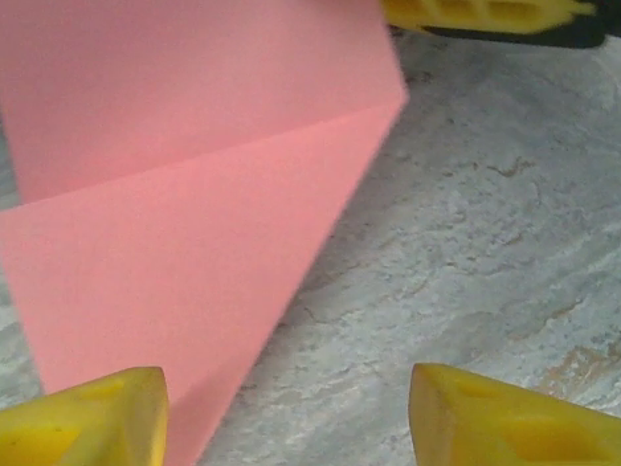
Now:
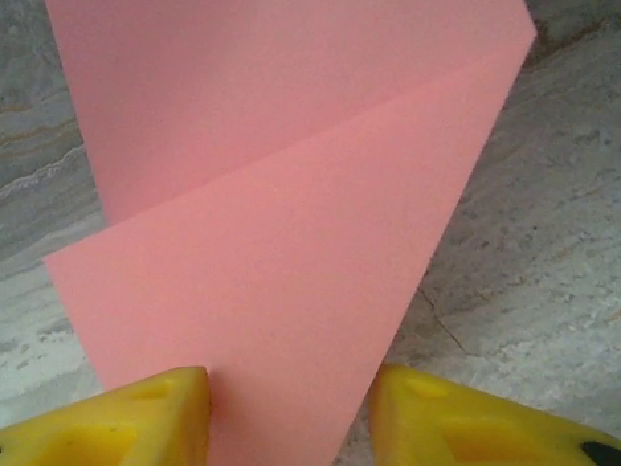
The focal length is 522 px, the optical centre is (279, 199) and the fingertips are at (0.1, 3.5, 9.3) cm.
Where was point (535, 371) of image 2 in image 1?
[365, 332]
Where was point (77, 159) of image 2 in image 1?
out of view
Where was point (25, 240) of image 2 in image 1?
out of view
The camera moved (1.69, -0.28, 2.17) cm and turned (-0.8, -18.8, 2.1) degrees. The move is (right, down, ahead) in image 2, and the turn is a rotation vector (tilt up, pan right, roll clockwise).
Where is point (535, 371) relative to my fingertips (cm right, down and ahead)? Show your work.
Match in image 1: (365, 332)
Lens distortion: small
Without the rotation = (365, 332) rotated by (0.8, 18.8, -2.1) degrees = (563, 333)
Disparity in y = 333 - 371 = -38 px
Pixels from centre = 333 - 199 = 134 px
Depth = (focal length · move down - pixels from centre · move ahead) / disparity = (522 · (-0.28) - 134 · 2.17) / (-38) = (-146.16 - 290.78) / (-38) = -436.94 / (-38) = 11.5 cm
Right of the camera = (x - centre x) · depth / focal length = (535 - 279) · 11.5 / 522 = 5.6 cm
Down from the camera = (y - centre y) · depth / focal length = (371 - 199) · 11.5 / 522 = 3.8 cm
Offset = (right, down, depth) - fingertips = (5.6, 3.8, 11.5) - (0.1, 3.5, 9.3) = (5.5, 0.3, 2.2) cm
Between the fingers? no
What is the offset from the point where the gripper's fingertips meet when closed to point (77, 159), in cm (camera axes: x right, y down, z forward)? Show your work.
Match in image 1: out of view, so can't triangulate
Depth ≈ 12.6 cm
Right of the camera = (x - centre x) · depth / focal length = (77 - 279) · 12.6 / 522 = -4.9 cm
Down from the camera = (y - centre y) · depth / focal length = (159 - 199) · 12.6 / 522 = -1.0 cm
Offset = (right, down, depth) - fingertips = (-4.9, -1.0, 12.6) - (0.1, 3.5, 9.3) = (-5.0, -4.5, 3.3) cm
Between the fingers? no
